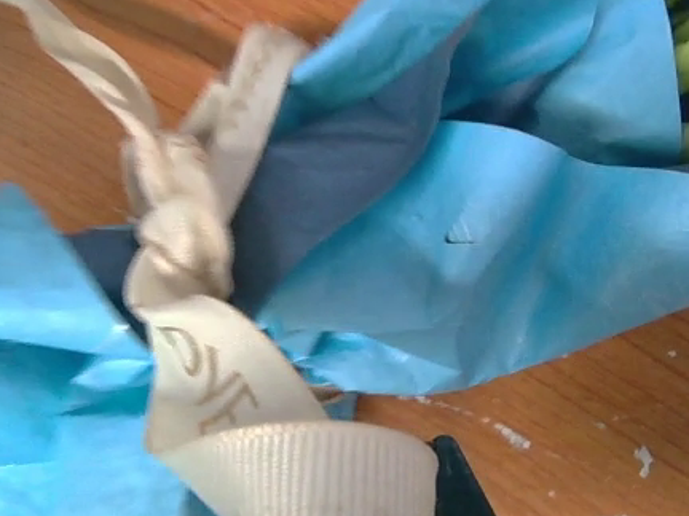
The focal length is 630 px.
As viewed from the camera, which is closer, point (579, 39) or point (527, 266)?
point (527, 266)

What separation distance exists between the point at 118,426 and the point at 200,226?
4.2cm

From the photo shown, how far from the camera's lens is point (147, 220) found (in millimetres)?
118

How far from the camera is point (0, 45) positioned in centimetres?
23.7

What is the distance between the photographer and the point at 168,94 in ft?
0.707

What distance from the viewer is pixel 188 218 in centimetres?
11.5

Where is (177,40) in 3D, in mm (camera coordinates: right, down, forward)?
(-57, -75, 218)

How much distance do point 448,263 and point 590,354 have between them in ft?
0.230

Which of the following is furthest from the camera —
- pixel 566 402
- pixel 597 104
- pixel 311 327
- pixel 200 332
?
pixel 566 402

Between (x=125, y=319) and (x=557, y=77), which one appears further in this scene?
(x=557, y=77)

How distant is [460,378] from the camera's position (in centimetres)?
12.6

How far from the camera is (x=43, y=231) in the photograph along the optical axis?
12.1 cm

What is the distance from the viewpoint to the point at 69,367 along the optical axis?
134 millimetres

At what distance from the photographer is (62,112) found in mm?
225

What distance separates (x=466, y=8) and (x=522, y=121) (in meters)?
0.032

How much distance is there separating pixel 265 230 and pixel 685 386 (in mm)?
118

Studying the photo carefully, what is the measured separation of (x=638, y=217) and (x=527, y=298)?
0.088 feet

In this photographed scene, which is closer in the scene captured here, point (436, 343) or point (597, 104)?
point (436, 343)

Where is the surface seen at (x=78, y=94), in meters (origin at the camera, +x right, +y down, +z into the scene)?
(-0.091, -0.057, 0.224)

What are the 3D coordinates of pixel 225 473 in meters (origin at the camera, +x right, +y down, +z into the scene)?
(-0.012, 0.022, 0.067)

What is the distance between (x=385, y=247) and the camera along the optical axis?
12.3cm

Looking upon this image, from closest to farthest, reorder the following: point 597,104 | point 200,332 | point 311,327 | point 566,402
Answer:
point 200,332
point 311,327
point 597,104
point 566,402

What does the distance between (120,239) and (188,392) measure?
0.045m
